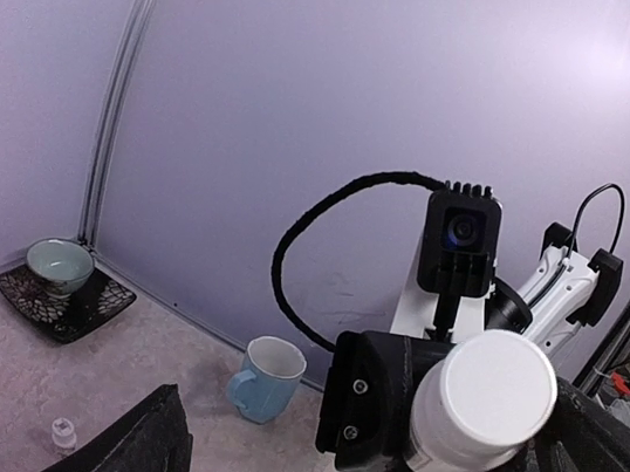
To slide the pale blue mug toward the white cap at (491, 389), which way should I push it, left or right, from the camera's view?
right

Trimming a strip off just one side edge, which side, right or left, would you crop to cut out the pale blue mug but keep the white cap at (491, 389)?
left

If you moved straight from the lens to each object at the same pace, which trip, to the pale blue mug or the white cap at (491, 389), would be quicker?
the white cap

If depth keying removed only the more distant of the pale blue mug and the white cap at (491, 389), would the white cap at (491, 389) stay in the picture?
yes

